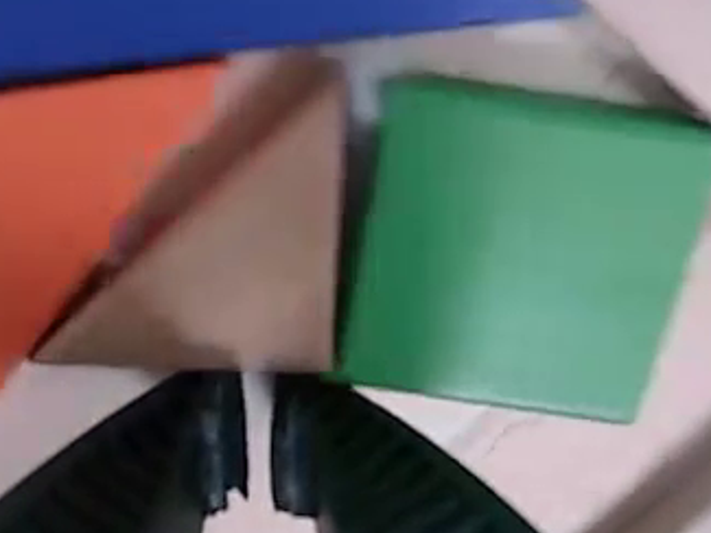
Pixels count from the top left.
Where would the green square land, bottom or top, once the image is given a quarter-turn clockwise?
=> Bottom.
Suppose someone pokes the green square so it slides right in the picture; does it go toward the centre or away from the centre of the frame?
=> Away from the centre.
